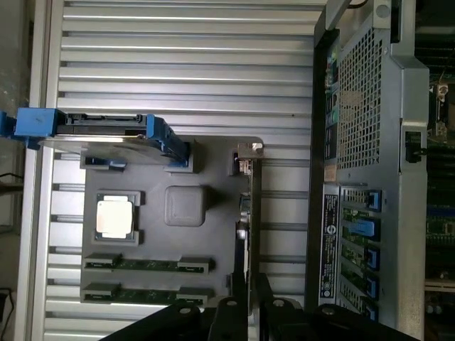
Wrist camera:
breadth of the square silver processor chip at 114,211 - 0.04 meters
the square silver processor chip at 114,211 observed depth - 0.33 meters
